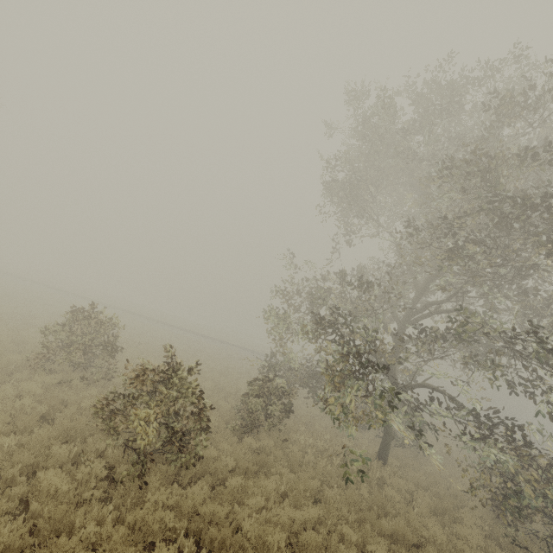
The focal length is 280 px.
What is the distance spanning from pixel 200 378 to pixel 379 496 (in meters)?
11.6

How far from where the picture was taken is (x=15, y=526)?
4738 mm

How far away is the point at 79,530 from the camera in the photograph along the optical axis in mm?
4953

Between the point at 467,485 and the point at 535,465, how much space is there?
6081 millimetres

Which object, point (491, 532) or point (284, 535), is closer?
point (284, 535)

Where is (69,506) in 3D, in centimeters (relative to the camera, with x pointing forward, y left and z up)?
(522, 391, -435)

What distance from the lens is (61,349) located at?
34.0ft

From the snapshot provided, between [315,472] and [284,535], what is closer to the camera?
[284,535]

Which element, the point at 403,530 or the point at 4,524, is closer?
the point at 4,524

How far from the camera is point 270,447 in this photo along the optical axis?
1105 cm

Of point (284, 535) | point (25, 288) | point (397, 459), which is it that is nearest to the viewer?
point (284, 535)

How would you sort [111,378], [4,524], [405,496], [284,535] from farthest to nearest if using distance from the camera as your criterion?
[111,378], [405,496], [284,535], [4,524]

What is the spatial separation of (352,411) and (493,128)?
33.0ft

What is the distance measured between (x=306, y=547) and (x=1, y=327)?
16.7m

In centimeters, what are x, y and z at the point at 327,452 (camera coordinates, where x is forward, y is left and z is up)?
(1157, -215, -736)

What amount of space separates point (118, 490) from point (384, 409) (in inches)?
281

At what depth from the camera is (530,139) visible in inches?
441

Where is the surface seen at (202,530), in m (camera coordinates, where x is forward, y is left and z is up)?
(6.04, 1.61, -5.54)

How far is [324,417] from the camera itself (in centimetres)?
1775

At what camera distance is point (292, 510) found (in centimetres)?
750

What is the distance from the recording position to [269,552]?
591cm

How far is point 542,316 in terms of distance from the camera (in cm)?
1070
